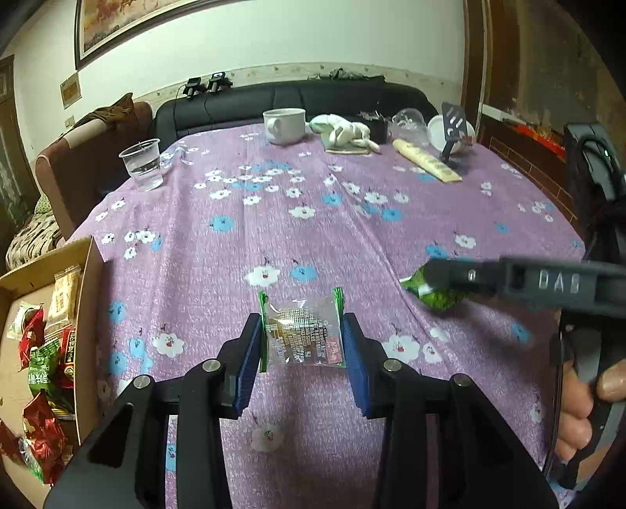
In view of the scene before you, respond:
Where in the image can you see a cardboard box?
(88, 313)

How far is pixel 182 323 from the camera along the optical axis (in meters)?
0.154

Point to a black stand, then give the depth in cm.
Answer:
[452,129], 33.3 cm

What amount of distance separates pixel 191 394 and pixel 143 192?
1.194 feet

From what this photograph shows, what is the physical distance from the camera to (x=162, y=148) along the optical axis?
123.9cm

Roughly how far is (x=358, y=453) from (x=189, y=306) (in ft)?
0.505

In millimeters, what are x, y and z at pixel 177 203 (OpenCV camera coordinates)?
(-153, -66, 266)

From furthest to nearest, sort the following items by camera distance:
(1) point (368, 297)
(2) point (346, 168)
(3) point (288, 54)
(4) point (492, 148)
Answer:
(3) point (288, 54) > (4) point (492, 148) > (2) point (346, 168) > (1) point (368, 297)

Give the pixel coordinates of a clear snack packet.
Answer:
(301, 337)

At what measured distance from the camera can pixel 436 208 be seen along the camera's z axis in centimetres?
26.5

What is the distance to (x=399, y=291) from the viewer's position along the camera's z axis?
0.176 m

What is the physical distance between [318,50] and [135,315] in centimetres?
172.8

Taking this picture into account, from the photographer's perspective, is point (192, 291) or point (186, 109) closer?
point (192, 291)

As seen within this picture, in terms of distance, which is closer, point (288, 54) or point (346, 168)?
point (346, 168)

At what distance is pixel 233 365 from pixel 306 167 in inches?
12.70

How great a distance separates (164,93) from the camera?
125.1cm

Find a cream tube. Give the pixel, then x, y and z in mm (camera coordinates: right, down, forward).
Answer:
(426, 161), at (210, -160, 344)

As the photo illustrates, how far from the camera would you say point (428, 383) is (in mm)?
69

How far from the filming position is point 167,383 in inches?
2.77

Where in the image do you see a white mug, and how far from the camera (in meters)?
[284, 125], 0.411 meters

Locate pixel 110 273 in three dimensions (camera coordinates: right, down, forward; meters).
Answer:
(-0.202, 0.018, 0.197)

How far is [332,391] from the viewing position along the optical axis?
4.93 inches

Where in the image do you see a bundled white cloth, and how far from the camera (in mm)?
(344, 131), 387 mm
